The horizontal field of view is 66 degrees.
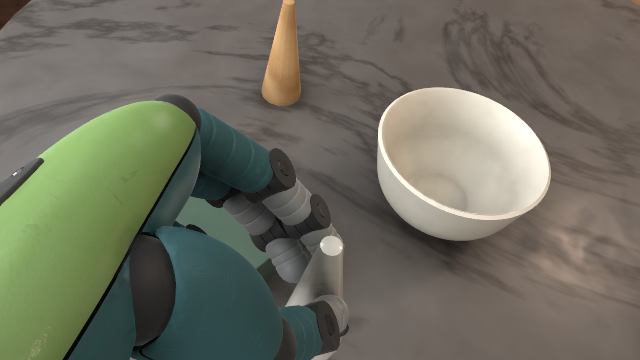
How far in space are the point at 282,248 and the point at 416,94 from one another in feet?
0.587

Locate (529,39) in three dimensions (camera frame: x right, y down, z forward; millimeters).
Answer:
(215, -144, 501)

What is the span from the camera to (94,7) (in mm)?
443

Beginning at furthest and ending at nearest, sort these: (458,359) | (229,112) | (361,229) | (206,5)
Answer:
(206,5) > (229,112) > (361,229) > (458,359)

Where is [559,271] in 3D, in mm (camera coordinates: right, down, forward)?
(162, 62, 330)

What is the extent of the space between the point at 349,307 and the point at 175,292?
211 millimetres

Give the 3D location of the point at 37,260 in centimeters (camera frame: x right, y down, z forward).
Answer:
(-4.5, 1.3, 7.8)

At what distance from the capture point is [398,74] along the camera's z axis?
43.9 cm

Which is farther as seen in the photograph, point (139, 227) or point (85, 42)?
point (85, 42)

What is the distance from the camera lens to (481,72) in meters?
0.456

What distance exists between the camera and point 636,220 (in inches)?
14.47

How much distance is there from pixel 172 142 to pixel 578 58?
489 mm

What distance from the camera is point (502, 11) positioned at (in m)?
0.529

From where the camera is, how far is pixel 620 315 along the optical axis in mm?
315

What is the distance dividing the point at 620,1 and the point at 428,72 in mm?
307

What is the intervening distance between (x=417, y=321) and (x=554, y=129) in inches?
9.01

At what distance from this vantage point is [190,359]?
101mm

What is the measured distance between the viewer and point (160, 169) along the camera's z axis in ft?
0.358

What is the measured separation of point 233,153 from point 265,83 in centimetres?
24.6

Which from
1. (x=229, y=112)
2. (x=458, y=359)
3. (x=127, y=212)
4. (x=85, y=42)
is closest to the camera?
(x=127, y=212)

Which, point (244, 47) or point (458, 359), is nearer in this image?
point (458, 359)

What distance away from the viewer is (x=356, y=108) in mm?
404

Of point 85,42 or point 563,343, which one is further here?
point 85,42
